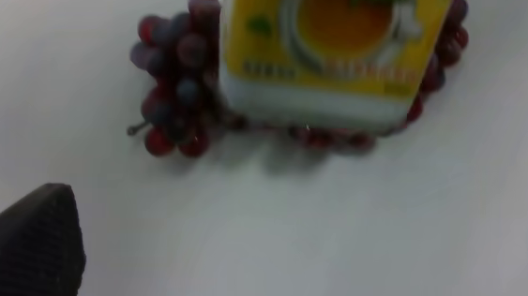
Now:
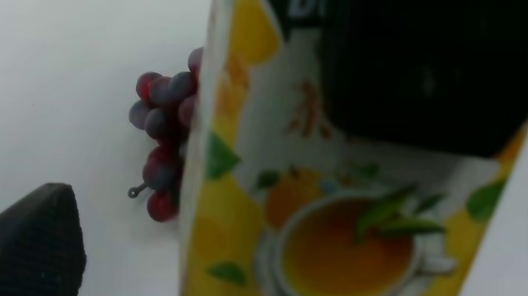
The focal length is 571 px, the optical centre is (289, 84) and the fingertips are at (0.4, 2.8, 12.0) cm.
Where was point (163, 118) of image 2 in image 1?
[163, 57]
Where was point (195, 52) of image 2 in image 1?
out of view
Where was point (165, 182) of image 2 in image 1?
[162, 116]
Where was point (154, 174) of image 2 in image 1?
[152, 110]
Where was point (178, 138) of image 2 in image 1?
[176, 76]
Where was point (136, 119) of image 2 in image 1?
[136, 58]
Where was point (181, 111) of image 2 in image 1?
[180, 49]
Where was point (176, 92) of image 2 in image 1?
[176, 31]
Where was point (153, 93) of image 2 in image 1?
[153, 33]
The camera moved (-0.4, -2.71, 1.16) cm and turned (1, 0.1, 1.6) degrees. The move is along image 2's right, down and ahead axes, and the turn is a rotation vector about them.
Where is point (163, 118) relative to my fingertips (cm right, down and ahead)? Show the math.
Same point in image 1: (163, 57)
Lens distortion: small
Without the rotation = (163, 57) rotated by (-1, -0.1, -1.6) degrees = (161, 71)
Disparity in y = 71 - 118 = -47 px
Pixels from centre = 71 - 84 = -13 px
Depth = (focal length * move down - pixels from centre * move ahead) / disparity = (571 * (-2.71) - (-13) * 1.16) / (-47) = (-1547.41 - (-15.08)) / (-47) = -1532.33 / (-47) = 32.6 cm
Right of the camera = (x - centre x) * depth / focal length = (163 - 289) * 32.6 / 571 = -7.2 cm
Down from the camera = (y - centre y) * depth / focal length = (118 - 84) * 32.6 / 571 = 1.9 cm
Offset = (right, down, depth) - fingertips = (-7.2, 1.9, 32.6) - (0.4, 2.8, 12.0) = (-7.6, -0.9, 20.6) cm
Is that point where the fingertips would close? no
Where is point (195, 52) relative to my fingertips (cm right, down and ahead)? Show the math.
Same point in image 1: out of view, so can't triangulate
Depth by eye: about 32.6 cm
Right of the camera = (x - centre x) * depth / focal length = (195 - 289) * 32.6 / 571 = -5.4 cm
Down from the camera = (y - centre y) * depth / focal length = (52 - 84) * 32.6 / 571 = -1.8 cm
Offset = (right, down, depth) - fingertips = (-5.4, -1.8, 32.6) - (0.4, 2.8, 12.0) = (-5.8, -4.6, 20.6) cm
Is that point where the fingertips would close? no
